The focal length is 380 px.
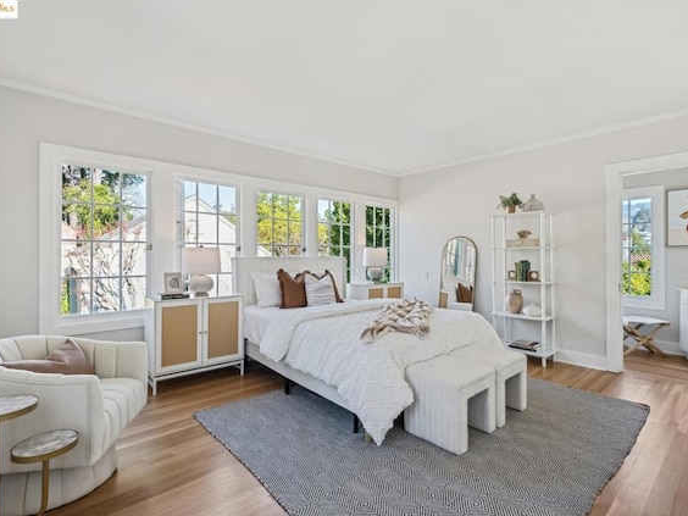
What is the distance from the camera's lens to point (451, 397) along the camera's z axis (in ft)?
7.56

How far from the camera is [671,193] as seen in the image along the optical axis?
16.0ft

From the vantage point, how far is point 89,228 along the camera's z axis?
3572 millimetres

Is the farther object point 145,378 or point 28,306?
point 28,306

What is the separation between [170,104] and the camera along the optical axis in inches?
137

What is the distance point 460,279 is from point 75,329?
4.44 meters

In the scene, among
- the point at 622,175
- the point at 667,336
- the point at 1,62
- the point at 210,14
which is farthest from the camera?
the point at 667,336

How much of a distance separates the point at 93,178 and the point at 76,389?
250 cm

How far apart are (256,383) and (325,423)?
3.77 ft

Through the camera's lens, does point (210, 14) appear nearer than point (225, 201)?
Yes

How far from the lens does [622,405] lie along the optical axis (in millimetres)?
3059

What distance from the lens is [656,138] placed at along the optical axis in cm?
375

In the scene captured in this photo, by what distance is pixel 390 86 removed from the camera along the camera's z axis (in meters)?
3.06

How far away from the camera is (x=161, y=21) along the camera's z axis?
2249 mm

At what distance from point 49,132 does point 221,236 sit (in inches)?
69.3

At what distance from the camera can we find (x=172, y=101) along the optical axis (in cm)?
343

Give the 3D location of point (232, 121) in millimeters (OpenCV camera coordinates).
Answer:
(-1142, -1397, 3922)

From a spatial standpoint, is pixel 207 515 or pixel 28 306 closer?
pixel 207 515

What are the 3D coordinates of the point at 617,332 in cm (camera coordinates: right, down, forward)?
(288, 78, 400)

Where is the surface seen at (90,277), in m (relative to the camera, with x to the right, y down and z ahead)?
(-2.35, 0.18, 3.56)

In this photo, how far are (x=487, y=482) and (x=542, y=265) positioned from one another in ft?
9.77

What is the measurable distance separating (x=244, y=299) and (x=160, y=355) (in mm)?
1041

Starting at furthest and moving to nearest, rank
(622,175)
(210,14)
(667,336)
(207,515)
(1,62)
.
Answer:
(667,336) > (622,175) > (1,62) > (210,14) > (207,515)
